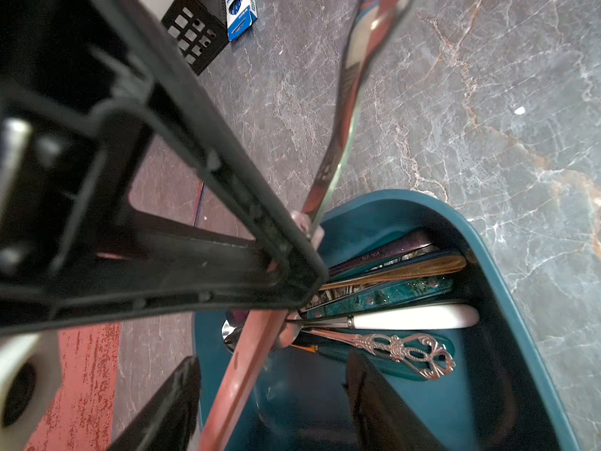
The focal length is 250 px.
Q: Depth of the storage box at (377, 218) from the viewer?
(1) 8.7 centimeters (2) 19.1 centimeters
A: 2
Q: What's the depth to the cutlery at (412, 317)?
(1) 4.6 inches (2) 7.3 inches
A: 2
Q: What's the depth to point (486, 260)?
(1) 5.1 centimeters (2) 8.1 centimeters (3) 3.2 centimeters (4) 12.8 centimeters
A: 4
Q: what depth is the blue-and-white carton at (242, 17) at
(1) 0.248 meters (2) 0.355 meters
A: 2
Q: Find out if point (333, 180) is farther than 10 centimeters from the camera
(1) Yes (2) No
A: 2
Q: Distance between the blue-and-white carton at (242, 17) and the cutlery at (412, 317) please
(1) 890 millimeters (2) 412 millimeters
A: 2
